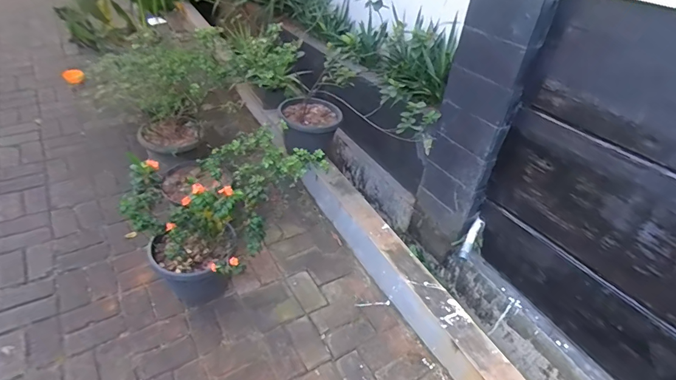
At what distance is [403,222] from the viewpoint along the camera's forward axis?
225.3 cm

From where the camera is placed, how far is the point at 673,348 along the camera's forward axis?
4.187 ft

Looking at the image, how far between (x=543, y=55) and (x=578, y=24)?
0.142m

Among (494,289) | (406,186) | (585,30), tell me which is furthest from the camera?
(406,186)

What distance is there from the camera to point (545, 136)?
1472 millimetres

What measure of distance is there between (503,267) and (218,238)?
1232 mm

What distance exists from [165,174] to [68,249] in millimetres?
528

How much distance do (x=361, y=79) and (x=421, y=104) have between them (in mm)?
521

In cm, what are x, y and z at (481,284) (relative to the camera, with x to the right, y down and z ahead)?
(65.3, 43.1, 183.0)

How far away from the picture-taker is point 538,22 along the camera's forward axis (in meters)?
1.331

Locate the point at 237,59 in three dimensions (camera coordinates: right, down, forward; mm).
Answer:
(-422, -550, 1691)

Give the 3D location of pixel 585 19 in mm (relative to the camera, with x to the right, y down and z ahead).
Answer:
(779, -537, 1264)

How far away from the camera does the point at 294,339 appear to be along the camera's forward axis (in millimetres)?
1591

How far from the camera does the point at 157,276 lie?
1.727 meters

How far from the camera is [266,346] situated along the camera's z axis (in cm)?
155.4

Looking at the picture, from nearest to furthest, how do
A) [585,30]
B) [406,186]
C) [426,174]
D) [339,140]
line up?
[585,30] < [426,174] < [406,186] < [339,140]

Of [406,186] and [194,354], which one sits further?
[406,186]

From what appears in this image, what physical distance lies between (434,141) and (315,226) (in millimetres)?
746

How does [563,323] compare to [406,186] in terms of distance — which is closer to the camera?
[563,323]

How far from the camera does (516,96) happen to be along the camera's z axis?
1.489 m

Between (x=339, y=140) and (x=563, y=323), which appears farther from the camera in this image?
(x=339, y=140)

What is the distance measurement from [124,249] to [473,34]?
1771mm

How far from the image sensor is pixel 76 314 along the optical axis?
5.158 ft
